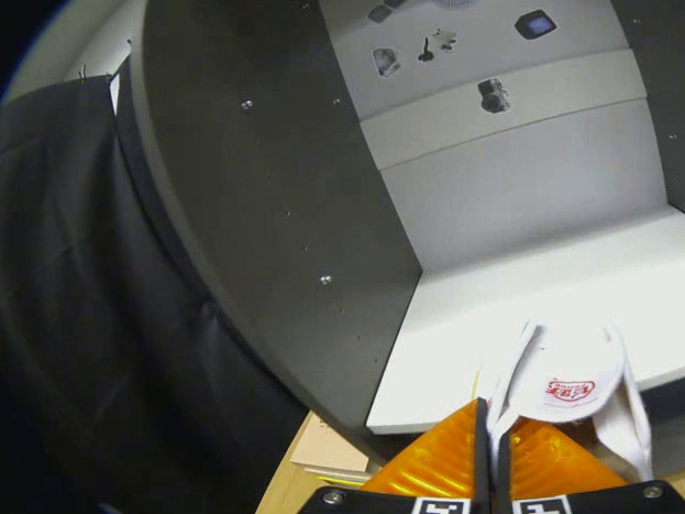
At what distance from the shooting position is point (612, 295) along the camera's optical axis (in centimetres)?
22.6

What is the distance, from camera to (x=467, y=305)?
33.0cm

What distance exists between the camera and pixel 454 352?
10.57 inches

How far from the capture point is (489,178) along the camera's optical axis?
384mm

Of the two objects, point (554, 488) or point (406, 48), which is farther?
point (406, 48)

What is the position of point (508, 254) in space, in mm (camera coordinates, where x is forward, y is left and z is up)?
(397, -197, 3)

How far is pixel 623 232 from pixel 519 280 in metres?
0.142

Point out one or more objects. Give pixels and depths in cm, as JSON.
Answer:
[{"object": "back panel", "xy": [462, 19], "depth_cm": 31.9}, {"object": "shoe cabinet", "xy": [264, 173], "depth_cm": 24.1}, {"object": "pale box", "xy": [330, 450], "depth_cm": 47.8}]

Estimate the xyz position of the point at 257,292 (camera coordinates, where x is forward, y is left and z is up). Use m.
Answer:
(0.207, 0.051, -0.023)

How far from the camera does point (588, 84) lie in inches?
11.27

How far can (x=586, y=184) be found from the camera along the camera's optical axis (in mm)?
338

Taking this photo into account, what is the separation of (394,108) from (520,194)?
19.4 centimetres

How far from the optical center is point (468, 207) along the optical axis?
40.9 centimetres

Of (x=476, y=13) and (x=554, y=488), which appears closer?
(x=554, y=488)

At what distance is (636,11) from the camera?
188mm

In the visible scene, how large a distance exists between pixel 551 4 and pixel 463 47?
0.413 feet

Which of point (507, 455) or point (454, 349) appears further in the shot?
point (454, 349)

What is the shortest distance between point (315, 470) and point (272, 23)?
0.619 meters
